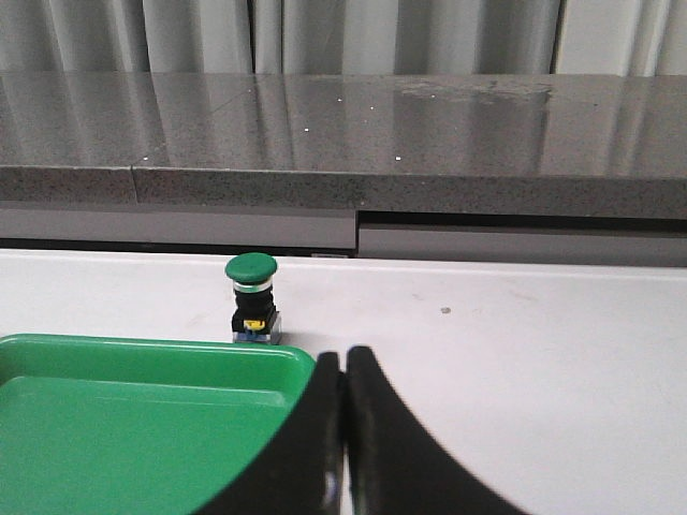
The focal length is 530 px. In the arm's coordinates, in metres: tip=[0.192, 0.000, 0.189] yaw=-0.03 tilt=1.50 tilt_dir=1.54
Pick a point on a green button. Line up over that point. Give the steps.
Green button: pixel (253, 298)
Where the gripper would land: below the image
Error right in the image ≈ -0.068 m
Error up in the image ≈ 0.244 m
Image right, in the arm's axes = (cos(yaw), sin(yaw)) = (cos(-0.03), sin(-0.03)) = (1.000, -0.030)
Image up, in the arm's axes = (-sin(yaw), cos(yaw)) = (0.030, 1.000)
Move = error right × image right + error up × image up = -0.068 × (1.000, -0.030) + 0.244 × (0.030, 1.000) = (-0.061, 0.246) m
New position = tip + move = (0.192, 0.000) + (-0.061, 0.246) = (0.131, 0.246) m
Distance to move = √((-0.061)² + 0.246²) = 0.253 m
Lined up before moving (within 0.02 m)? 0.253 ≥ 0.02, so no
